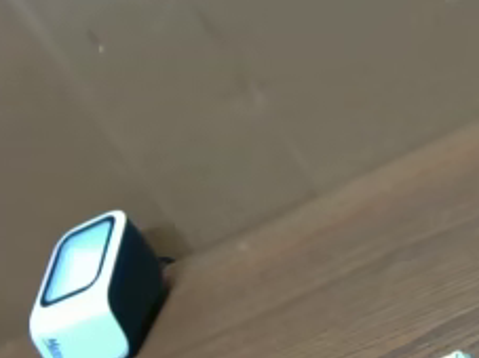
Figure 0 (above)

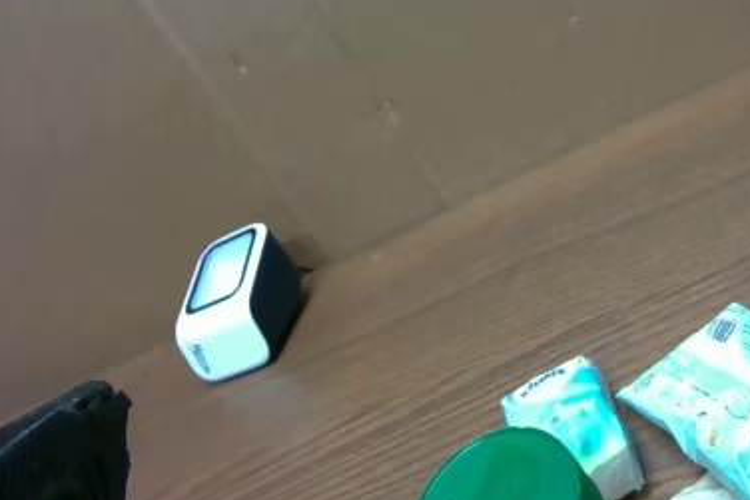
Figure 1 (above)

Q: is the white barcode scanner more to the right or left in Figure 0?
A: left
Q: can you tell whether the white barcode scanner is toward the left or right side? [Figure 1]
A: left
